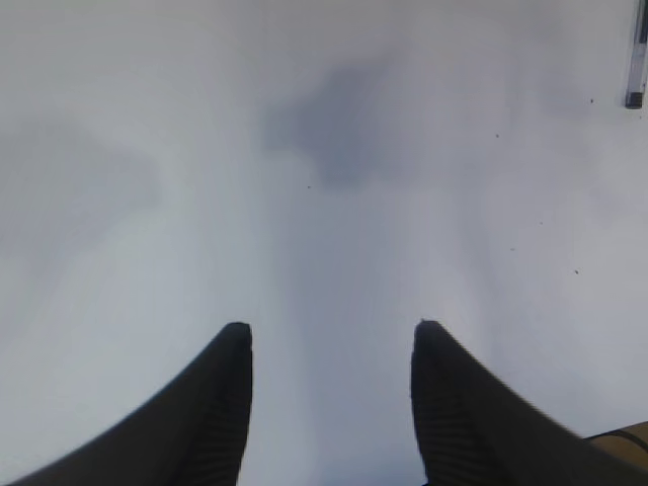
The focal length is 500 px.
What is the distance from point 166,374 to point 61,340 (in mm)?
54

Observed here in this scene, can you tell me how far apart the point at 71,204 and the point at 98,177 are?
0.060 feet

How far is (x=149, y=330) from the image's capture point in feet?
0.844

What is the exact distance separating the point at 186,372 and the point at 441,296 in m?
0.217

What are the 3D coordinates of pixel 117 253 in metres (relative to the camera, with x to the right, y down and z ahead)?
(-0.104, 0.014, 0.252)

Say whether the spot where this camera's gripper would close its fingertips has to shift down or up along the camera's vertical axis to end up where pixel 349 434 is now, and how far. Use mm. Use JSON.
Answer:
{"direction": "down", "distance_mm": 86}

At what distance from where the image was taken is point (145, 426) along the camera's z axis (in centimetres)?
7.6

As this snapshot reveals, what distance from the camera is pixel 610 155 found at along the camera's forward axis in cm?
30.6

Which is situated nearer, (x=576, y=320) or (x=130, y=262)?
(x=130, y=262)

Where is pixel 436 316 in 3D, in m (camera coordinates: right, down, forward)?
(0.065, 0.052, 0.289)

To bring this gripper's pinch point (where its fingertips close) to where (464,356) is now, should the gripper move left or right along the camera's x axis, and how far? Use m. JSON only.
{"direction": "right", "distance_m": 0.025}

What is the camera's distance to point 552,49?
0.964ft

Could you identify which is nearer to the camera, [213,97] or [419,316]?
[213,97]

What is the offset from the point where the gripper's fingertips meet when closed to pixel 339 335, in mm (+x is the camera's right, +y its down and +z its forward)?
(6, 29, 157)

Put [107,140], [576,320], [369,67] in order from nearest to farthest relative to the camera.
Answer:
[107,140] → [369,67] → [576,320]

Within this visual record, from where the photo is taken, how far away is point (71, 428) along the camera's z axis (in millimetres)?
252

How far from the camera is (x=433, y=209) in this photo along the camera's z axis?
0.285 meters

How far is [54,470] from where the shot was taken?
64mm

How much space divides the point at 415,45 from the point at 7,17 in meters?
0.204

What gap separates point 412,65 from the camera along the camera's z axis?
0.910 ft

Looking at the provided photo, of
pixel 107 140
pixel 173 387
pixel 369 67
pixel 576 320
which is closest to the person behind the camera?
pixel 173 387

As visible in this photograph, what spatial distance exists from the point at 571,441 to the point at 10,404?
264 millimetres

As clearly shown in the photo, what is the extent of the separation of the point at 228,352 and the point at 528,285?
0.245 metres

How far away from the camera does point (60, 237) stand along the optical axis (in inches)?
9.72

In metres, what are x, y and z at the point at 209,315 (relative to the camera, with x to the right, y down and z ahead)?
(-0.061, 0.047, 0.263)

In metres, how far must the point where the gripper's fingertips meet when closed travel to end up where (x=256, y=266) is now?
0.151
